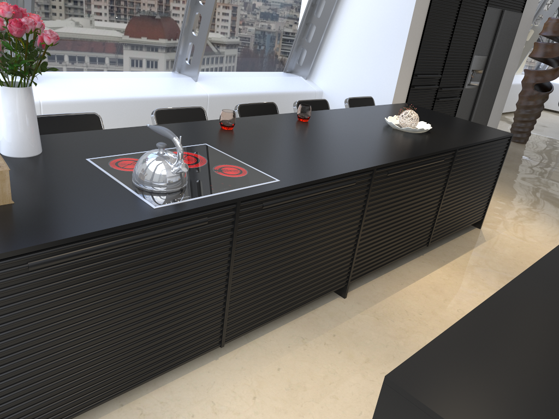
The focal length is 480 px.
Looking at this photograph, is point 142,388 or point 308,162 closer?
point 142,388

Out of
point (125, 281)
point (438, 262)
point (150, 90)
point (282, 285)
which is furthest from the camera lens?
point (150, 90)

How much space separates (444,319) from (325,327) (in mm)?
759

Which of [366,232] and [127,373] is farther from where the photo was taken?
[366,232]

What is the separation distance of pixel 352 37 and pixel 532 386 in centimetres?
477

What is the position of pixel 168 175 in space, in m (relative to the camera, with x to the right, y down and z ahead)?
(-0.43, -0.13, 1.89)

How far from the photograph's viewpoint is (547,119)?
9.94 meters

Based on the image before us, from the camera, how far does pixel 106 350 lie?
5.81 ft

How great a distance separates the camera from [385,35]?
16.5ft

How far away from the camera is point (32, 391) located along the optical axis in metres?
1.62

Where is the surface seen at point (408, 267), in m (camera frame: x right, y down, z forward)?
(0.91, 0.40, 3.40)

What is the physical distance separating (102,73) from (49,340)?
3.39 metres

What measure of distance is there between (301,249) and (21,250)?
132 centimetres

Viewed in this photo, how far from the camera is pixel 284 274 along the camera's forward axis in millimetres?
2394

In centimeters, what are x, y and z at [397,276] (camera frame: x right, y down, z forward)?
(79, 45, 326)

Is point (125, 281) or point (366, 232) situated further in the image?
point (366, 232)

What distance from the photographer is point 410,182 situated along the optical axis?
2960mm

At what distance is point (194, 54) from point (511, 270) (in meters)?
3.40

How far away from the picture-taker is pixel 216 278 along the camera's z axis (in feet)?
6.74

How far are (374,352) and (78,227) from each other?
1641mm

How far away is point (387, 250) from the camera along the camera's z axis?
122 inches

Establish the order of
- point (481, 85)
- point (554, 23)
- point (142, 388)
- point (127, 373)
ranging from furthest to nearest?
point (554, 23)
point (481, 85)
point (142, 388)
point (127, 373)

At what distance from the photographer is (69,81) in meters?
4.01
